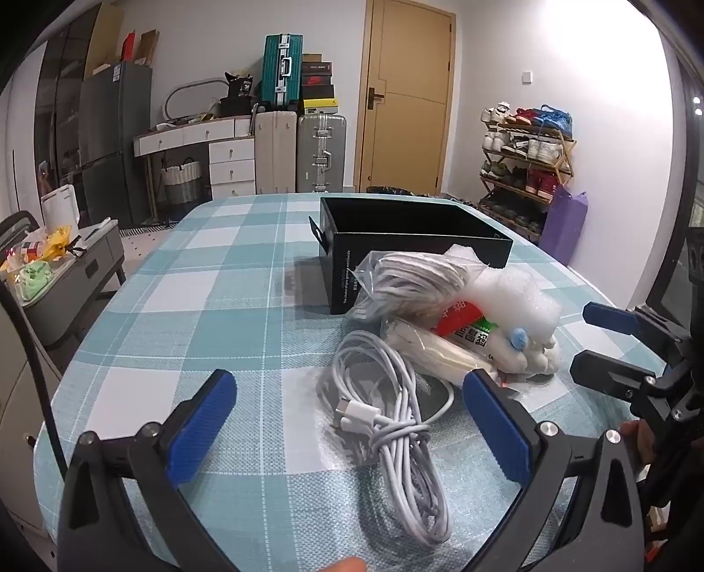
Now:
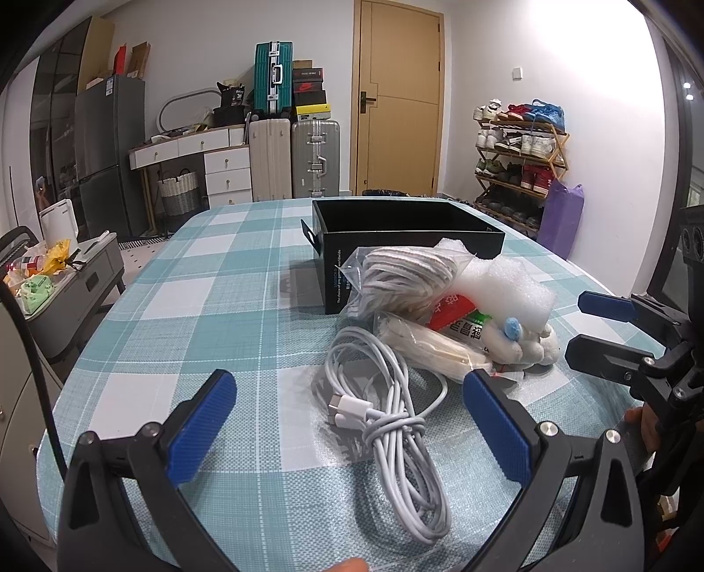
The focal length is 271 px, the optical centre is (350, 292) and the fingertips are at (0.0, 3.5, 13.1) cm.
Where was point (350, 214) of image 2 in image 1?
[360, 214]
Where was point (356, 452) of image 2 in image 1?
[360, 455]
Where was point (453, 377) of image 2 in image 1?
[459, 385]
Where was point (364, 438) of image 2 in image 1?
[371, 444]
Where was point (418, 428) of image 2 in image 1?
[424, 435]
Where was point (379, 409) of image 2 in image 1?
[386, 415]
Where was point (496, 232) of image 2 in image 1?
[504, 239]
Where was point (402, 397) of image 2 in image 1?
[410, 404]
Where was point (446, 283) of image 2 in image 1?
[457, 291]
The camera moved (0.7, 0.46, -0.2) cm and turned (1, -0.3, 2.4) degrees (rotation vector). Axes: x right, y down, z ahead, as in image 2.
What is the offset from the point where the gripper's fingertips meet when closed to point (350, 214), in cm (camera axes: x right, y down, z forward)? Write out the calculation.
In image 1: (360, 214)
Lens distortion: small
Without the rotation = (360, 214) rotated by (-1, 0.3, -2.4) degrees = (358, 219)
Disparity in x = 358 - 350 = 8 px, too small to triangulate
Estimated depth: about 30.3 cm
Right of the camera: about 0.0 cm
Down from the camera: about -9.0 cm
From the fingertips = (right, down, depth) - fingertips = (0.0, -9.0, 30.3) - (0.0, 3.5, 13.1) = (0.0, -12.5, 17.2) cm
Between the fingers? no
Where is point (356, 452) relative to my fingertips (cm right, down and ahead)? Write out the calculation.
In image 1: (360, 455)
Lens distortion: too large to triangulate
Estimated depth: about 12.8 cm
Right of the camera: about 0.3 cm
Down from the camera: about 8.6 cm
From the fingertips = (right, down, depth) - fingertips = (0.3, 8.6, 12.8) - (0.0, 3.5, 13.1) = (0.3, 5.1, -0.3) cm
Between the fingers? no
